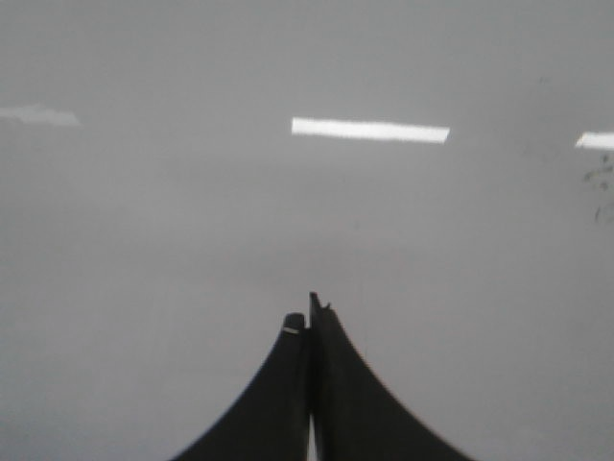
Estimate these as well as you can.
the whiteboard at (191, 210) horizontal side vs hand: left
axial distance tip to the whiteboard at (191, 210) (mm): 267
